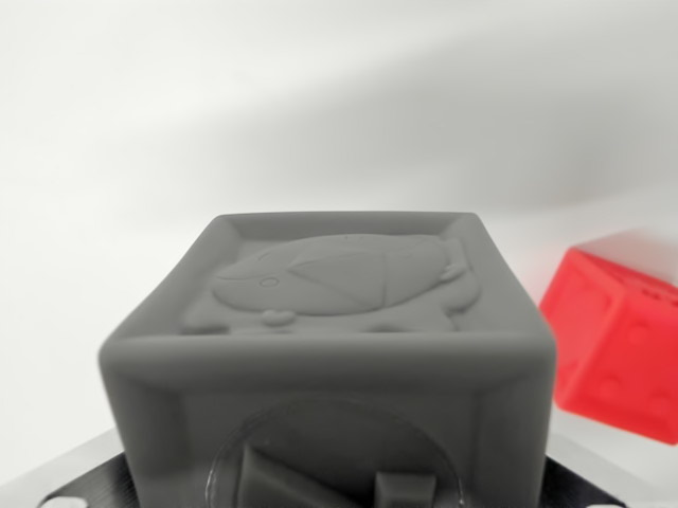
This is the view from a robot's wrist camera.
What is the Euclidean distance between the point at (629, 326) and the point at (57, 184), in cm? about 24.6 cm
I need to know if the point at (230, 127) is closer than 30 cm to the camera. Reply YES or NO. YES
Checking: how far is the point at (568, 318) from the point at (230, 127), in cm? about 16.6 cm
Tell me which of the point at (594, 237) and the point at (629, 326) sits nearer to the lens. the point at (629, 326)
